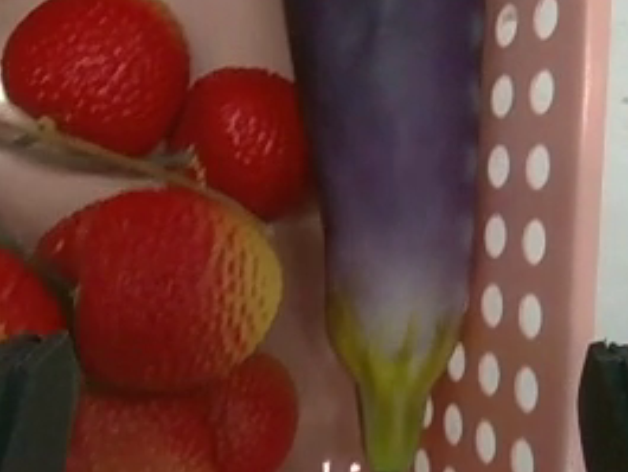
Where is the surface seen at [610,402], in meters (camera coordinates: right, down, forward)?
(0.038, 0.021, 0.132)

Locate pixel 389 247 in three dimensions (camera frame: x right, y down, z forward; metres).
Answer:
(0.016, 0.002, 0.214)

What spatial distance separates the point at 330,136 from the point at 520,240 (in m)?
0.045

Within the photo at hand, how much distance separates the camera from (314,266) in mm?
260

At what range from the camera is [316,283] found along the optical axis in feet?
0.855

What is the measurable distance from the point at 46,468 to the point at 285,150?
10.4 centimetres

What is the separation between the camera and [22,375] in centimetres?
12.8

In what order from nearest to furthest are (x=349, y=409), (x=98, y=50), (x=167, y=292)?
1. (x=167, y=292)
2. (x=98, y=50)
3. (x=349, y=409)

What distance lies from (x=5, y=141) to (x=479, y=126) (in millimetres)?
102

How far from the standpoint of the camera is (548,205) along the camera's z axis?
201 millimetres

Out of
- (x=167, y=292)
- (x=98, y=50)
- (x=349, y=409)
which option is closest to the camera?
(x=167, y=292)

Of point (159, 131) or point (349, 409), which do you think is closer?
point (159, 131)

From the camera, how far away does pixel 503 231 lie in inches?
8.58

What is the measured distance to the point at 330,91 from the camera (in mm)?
213

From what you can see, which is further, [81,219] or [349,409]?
[349,409]

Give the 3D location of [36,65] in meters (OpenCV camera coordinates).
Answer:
(-0.057, -0.035, 0.214)

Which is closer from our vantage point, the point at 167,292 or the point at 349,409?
the point at 167,292

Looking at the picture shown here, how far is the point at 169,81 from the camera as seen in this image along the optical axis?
0.221m

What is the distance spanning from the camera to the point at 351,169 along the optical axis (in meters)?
0.213

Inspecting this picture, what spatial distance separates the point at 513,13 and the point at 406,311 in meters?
0.067

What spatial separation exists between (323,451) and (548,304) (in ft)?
0.298

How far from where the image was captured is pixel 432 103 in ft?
0.694

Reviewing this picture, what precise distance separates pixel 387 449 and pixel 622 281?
10.5 cm
